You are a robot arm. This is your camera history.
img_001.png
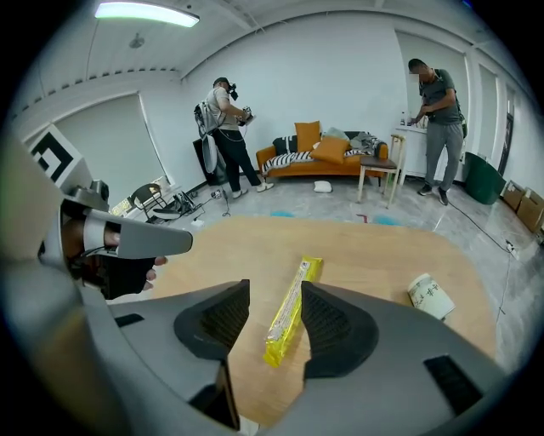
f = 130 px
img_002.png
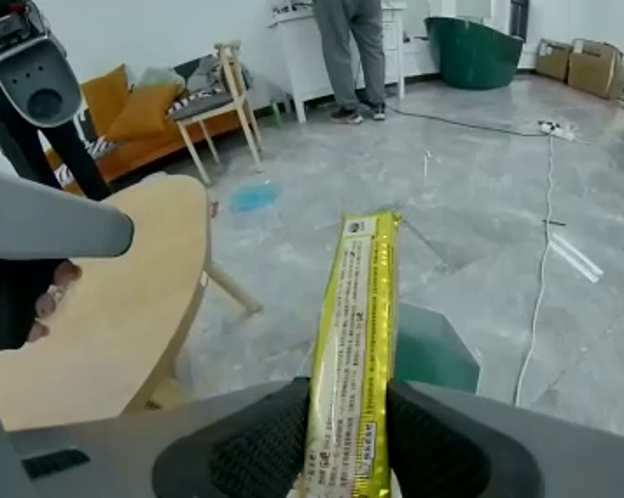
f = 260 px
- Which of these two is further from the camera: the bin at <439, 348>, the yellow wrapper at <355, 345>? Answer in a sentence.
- Of the bin at <439, 348> and the yellow wrapper at <355, 345>, the more remote from the camera is the bin.
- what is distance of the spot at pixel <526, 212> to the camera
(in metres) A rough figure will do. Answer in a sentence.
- The spot at pixel <526, 212> sits 0.8 m from the camera.
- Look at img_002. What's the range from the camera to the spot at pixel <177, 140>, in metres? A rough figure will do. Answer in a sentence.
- Seen from the camera, the spot at pixel <177, 140> lies at a depth of 1.6 m.
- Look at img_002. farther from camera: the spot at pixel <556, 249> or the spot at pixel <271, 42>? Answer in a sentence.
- Comparing the spot at pixel <556, 249> with the spot at pixel <271, 42>, the object at greater depth is the spot at pixel <271, 42>.
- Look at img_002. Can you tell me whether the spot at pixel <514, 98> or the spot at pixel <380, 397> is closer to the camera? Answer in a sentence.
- Out of the spot at pixel <514, 98> and the spot at pixel <380, 397>, closest to the camera is the spot at pixel <380, 397>.
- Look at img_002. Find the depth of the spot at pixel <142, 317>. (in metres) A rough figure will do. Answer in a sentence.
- The range from the camera to the spot at pixel <142, 317> is 0.2 m.
